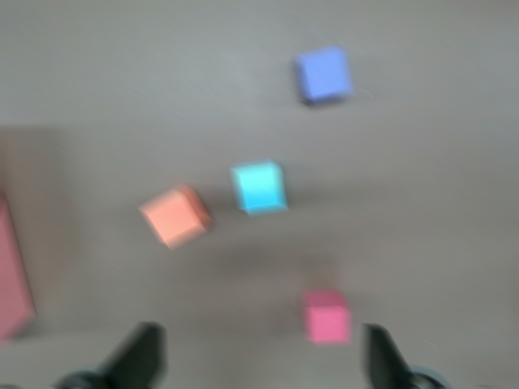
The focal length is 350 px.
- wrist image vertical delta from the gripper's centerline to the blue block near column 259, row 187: Up: 5.6 cm
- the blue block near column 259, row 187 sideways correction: Left: 2.9 cm
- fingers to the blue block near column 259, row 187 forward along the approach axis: 32.3 cm
